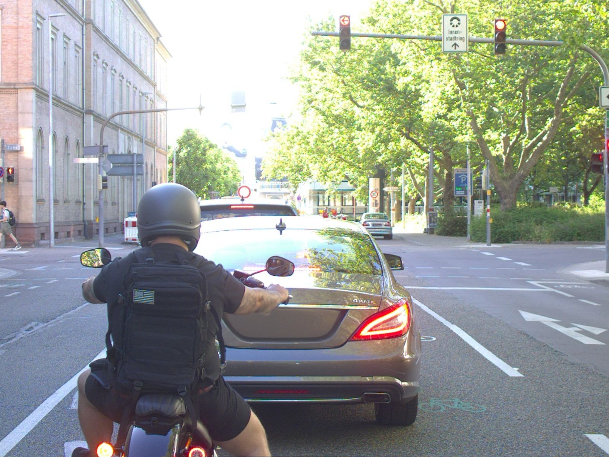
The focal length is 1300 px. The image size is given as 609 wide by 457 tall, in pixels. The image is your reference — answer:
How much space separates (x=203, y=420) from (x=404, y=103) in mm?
66005

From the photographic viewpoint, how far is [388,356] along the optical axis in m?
7.97

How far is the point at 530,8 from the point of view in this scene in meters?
49.1

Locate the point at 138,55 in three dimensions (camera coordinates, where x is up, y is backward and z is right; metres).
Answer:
(9.73, -73.76, -9.40)

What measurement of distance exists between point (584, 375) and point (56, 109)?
136 ft

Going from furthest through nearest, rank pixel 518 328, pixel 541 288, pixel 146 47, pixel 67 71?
pixel 146 47, pixel 67 71, pixel 541 288, pixel 518 328

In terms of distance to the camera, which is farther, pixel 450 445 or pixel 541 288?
pixel 541 288

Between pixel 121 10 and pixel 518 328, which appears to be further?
pixel 121 10

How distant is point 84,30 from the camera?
188 ft

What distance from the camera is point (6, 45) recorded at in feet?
160

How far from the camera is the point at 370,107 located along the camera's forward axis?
2844 inches

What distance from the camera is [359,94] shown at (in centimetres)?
7622

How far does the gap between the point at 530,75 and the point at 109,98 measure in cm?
2244

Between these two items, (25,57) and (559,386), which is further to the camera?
(25,57)

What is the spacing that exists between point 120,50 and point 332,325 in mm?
60854

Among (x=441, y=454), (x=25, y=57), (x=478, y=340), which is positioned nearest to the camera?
(x=441, y=454)

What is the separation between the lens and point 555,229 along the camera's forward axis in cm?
5356

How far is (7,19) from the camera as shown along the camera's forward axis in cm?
4830

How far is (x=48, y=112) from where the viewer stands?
49068 mm

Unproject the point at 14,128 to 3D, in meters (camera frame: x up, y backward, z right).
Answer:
(3.68, -48.18, -10.76)

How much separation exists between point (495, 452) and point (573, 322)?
9.92 m

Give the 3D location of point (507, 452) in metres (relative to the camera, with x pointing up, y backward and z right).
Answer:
(-1.40, -8.25, 1.28)

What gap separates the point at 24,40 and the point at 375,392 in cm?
4243
